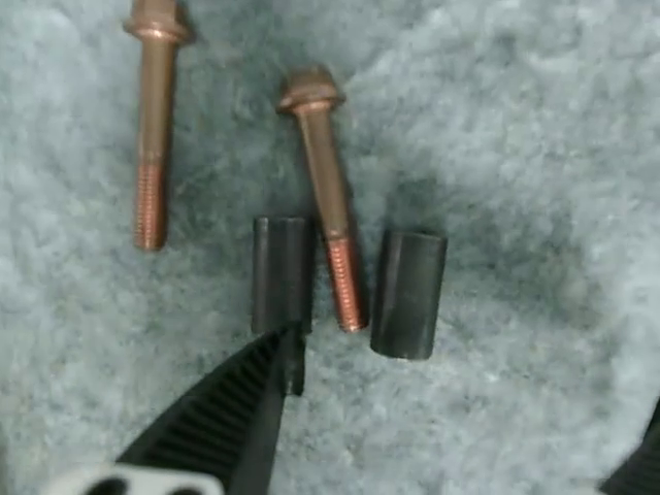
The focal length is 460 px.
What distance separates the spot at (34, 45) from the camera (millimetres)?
151 millimetres
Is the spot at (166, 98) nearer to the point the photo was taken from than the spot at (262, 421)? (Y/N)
N
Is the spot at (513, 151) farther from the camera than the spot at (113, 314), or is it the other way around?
The spot at (113, 314)
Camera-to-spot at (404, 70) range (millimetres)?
133 millimetres
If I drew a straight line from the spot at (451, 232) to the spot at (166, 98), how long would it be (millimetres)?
94 millimetres
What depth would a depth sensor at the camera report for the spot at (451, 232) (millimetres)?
134 millimetres
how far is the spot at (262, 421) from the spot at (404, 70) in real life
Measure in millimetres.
100 millimetres
